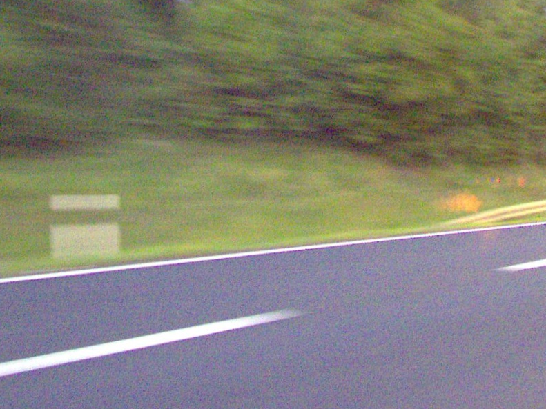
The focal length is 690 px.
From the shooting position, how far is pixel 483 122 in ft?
101

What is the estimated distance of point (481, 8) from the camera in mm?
36041

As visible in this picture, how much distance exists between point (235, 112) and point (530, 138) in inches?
659

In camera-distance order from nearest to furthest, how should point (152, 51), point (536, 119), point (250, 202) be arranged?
point (250, 202)
point (152, 51)
point (536, 119)

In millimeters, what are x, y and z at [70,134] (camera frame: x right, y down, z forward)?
(-4949, -1649, 16186)

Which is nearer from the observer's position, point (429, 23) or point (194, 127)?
point (194, 127)

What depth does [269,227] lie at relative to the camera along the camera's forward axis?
661 inches

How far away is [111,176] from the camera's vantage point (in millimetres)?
16120

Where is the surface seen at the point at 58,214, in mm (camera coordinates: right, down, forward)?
(-4438, 222, 13746)

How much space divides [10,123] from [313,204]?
8.61 m

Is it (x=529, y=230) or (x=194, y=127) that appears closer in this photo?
(x=529, y=230)

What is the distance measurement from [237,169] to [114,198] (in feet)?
15.4

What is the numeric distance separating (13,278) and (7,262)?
2942 millimetres

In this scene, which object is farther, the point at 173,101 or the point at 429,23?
the point at 429,23

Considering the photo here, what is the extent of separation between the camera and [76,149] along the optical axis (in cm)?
1670

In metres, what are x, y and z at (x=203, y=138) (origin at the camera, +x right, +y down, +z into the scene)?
(-2.09, -1.90, 20.19)

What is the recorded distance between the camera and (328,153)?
24.0 meters

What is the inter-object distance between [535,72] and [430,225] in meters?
17.2

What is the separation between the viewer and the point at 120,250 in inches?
452

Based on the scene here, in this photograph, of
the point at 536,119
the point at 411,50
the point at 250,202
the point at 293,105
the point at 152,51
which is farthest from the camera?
the point at 536,119

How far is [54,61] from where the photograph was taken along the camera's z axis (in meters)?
17.3

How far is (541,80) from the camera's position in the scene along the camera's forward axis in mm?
38585

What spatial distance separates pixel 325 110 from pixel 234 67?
5.09 m
